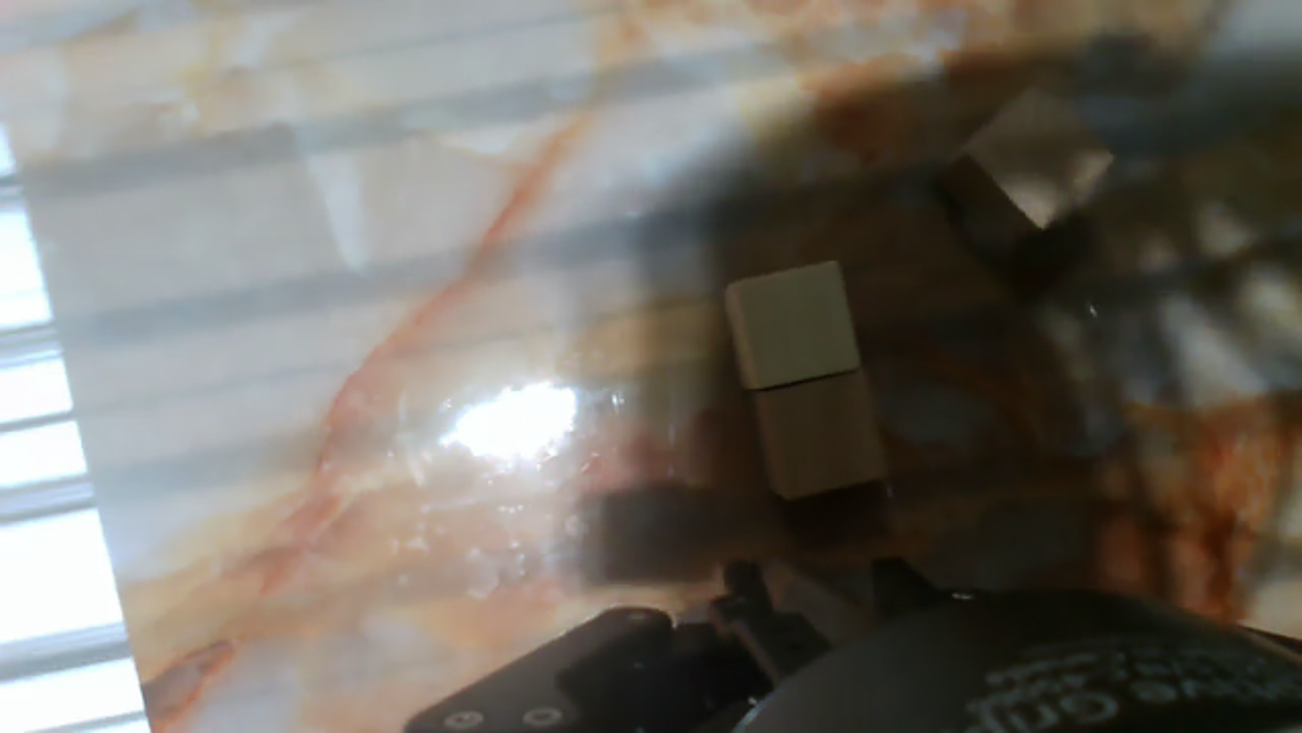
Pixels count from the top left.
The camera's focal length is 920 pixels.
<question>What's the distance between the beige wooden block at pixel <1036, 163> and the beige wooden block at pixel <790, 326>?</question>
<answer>81 millimetres</answer>
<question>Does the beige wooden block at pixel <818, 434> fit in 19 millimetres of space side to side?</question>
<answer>no</answer>
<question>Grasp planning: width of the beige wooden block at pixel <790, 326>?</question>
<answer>33 millimetres</answer>
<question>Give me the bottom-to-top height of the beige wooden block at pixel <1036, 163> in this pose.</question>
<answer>30 millimetres</answer>
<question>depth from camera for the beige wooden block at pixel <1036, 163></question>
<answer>253 millimetres</answer>
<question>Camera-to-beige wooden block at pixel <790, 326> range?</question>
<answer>249 millimetres</answer>
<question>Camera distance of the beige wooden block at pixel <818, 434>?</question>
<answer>250 millimetres</answer>
